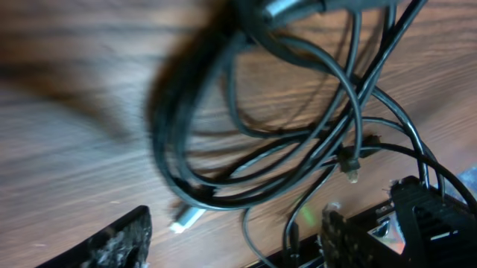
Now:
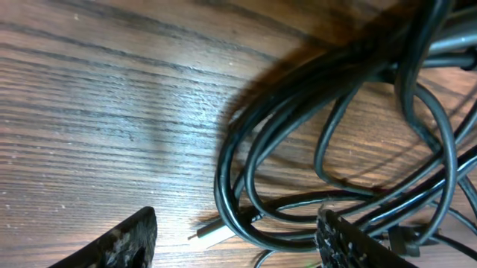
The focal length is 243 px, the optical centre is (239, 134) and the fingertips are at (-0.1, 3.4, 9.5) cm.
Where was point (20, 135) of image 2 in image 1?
out of view
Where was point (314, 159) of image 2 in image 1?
[237, 126]
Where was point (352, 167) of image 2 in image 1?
[280, 117]
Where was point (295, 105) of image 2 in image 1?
[190, 95]
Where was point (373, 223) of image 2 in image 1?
[316, 156]
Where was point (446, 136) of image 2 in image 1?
[337, 71]
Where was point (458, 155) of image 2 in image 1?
[361, 77]
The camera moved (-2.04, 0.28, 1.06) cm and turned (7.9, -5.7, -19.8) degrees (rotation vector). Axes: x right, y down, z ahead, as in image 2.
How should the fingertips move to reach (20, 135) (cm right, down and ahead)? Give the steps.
Same point in image 1: out of view, so can't triangulate
Estimated depth ≈ 8.3 cm
Right of the camera = (x − centre x) × depth / focal length = (20 − 239) × 8.3 / 243 = -7.5 cm
Down from the camera = (y − centre y) × depth / focal length = (135 − 134) × 8.3 / 243 = 0.0 cm
Offset = (right, down, depth) − fingertips = (-7.5, 0.0, 8.3) − (-0.1, 3.4, 9.5) = (-7.4, -3.4, -1.2) cm
Between the fingers? no
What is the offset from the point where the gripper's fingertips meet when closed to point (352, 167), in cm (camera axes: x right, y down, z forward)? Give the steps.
Same point in image 1: (280, 117)
Lens distortion: small
Without the rotation = (280, 117) rotated by (-7.9, 5.7, 19.8) degrees = (303, 169)
Parallax in x = 303 − 352 = -49 px
Pixels from centre = 303 − 239 = 64 px
Depth = (focal length × move right − pixels from centre × move ahead) / parallax = (243 × (-2.04) − 64 × 1.06) / (-49) = (-495.72 − 67.84) / (-49) = -563.56 / (-49) = 11.5 cm
Right of the camera = (x − centre x) × depth / focal length = (352 − 239) × 11.5 / 243 = 5.3 cm
Down from the camera = (y − centre y) × depth / focal length = (167 − 134) × 11.5 / 243 = 1.6 cm
Offset = (right, down, depth) − fingertips = (5.3, 1.6, 11.5) − (-0.1, 3.4, 9.5) = (5.4, -1.8, 2.0) cm
Between the fingers? no
